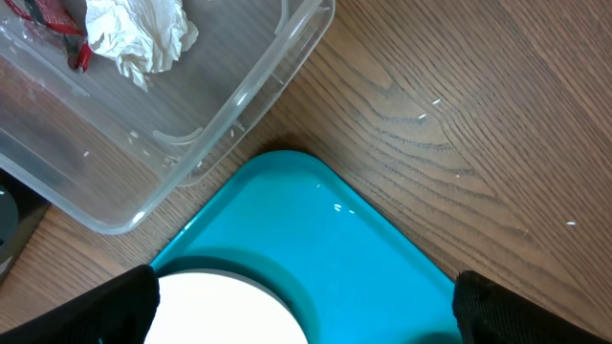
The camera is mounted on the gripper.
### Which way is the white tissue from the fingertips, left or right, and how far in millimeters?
Left 102 millimetres

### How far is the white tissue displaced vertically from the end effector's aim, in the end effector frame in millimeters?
Up 66 millimetres

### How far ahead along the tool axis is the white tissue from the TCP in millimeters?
About 137 millimetres

